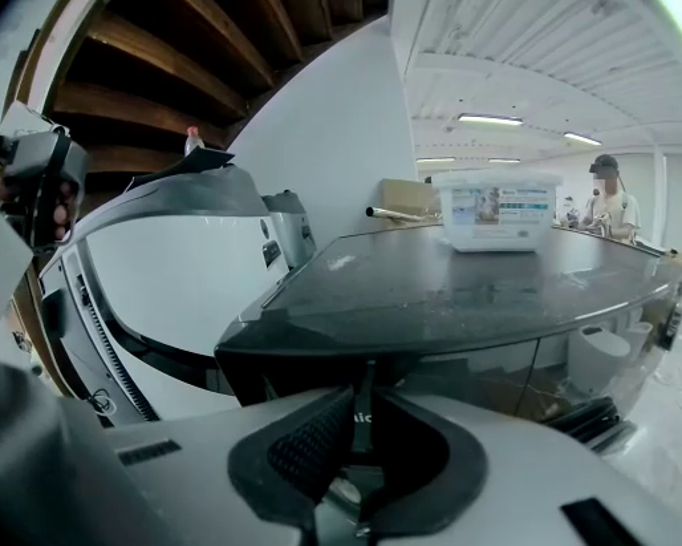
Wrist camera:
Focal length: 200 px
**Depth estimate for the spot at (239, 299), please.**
0.358 m

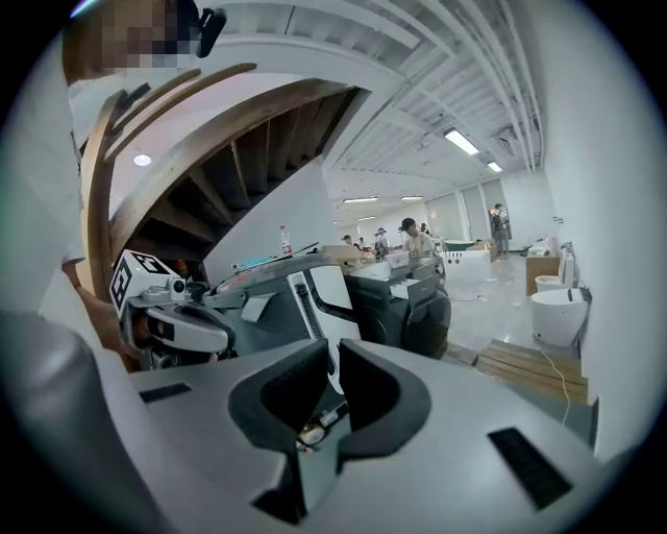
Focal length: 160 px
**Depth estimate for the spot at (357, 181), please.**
3.684 m

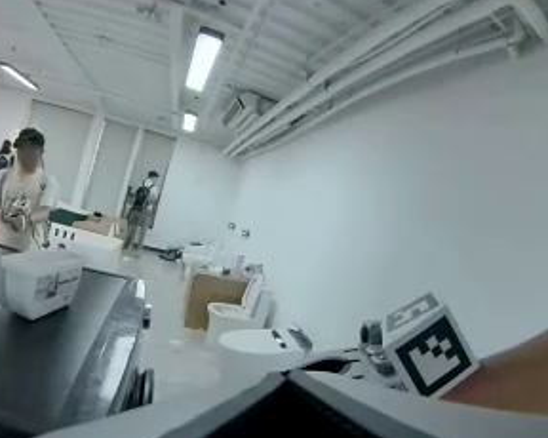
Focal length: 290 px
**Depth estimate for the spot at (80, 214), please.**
4.170 m

